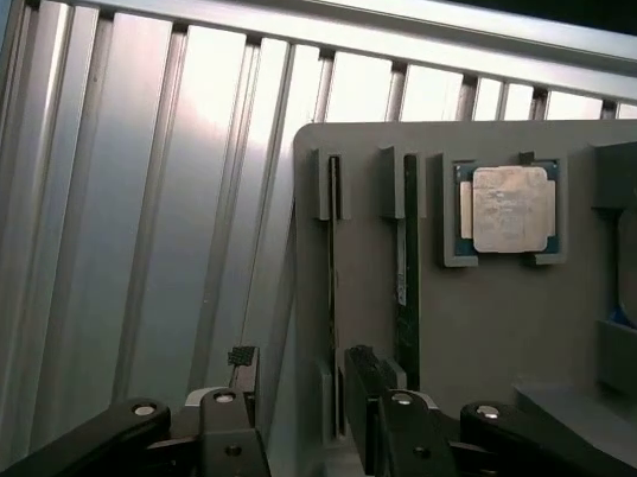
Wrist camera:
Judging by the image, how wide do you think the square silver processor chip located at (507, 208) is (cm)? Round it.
4 cm
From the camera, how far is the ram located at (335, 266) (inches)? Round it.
9 in
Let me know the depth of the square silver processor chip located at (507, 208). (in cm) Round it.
23 cm
